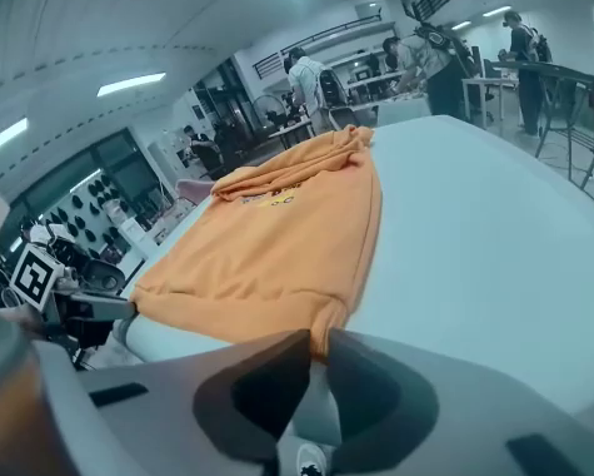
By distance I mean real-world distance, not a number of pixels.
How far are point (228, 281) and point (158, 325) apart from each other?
0.419 feet

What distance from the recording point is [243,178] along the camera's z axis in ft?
1.34

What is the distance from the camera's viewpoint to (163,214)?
12.127ft

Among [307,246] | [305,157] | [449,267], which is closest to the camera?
[449,267]

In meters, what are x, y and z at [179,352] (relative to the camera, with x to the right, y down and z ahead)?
(-0.119, 0.113, 0.157)

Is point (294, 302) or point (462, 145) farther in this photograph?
point (462, 145)

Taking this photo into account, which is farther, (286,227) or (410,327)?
(286,227)

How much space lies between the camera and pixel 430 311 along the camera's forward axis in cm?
9.5

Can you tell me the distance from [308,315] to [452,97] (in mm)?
2620

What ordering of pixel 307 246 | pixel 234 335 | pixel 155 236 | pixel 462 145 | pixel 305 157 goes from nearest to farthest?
1. pixel 234 335
2. pixel 307 246
3. pixel 462 145
4. pixel 305 157
5. pixel 155 236

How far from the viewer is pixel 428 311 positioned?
96mm

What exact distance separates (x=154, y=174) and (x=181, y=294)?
510.0 cm

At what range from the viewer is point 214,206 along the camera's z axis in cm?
44.6

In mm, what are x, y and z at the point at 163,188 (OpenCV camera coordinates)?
(-3198, -1160, 3984)

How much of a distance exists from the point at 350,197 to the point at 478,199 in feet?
0.46

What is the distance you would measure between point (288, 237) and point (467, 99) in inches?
154.53

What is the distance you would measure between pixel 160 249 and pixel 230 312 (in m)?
0.40

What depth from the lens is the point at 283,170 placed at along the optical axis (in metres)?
0.36

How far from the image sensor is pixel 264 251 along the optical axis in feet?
0.68

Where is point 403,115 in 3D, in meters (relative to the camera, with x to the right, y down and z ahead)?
(1.223, -1.459, 1.783)

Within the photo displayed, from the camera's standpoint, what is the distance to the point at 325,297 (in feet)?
0.42

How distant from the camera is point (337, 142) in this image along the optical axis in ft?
1.06

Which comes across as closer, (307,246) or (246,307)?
(246,307)
